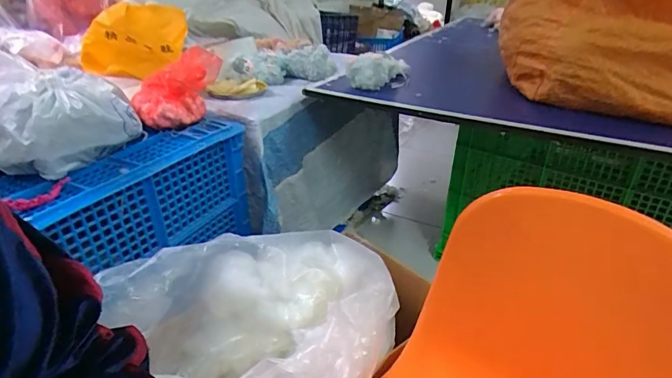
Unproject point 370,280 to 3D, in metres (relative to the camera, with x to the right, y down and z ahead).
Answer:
(0.050, 0.134, 0.619)

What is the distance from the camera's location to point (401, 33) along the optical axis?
8.050 feet

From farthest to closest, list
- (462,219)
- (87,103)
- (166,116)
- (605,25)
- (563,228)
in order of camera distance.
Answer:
(605,25) > (166,116) > (87,103) > (462,219) > (563,228)

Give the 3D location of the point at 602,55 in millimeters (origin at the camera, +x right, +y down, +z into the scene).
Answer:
(477, -239, 759)

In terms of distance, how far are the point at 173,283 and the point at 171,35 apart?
1.676ft

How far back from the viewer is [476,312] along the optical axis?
22.40 inches

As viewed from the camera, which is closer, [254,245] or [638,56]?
[254,245]

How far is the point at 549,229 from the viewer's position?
0.480 meters

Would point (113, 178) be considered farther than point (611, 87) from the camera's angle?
No

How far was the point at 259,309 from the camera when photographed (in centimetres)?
66.0

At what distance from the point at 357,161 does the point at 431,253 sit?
396 mm

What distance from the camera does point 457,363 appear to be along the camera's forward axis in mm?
578

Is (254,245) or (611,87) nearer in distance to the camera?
(254,245)

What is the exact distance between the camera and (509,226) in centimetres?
51.0

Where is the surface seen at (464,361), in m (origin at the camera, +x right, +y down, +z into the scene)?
(0.174, 0.234, 0.574)

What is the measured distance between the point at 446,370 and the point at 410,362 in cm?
5.1

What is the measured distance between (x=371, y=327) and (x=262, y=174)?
0.409 m

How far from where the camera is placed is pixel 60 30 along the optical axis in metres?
1.009

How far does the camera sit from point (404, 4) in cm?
237.4

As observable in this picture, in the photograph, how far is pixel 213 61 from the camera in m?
0.827

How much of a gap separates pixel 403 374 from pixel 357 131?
84.9 cm

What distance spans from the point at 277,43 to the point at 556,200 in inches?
34.85

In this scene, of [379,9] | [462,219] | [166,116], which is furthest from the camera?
[379,9]
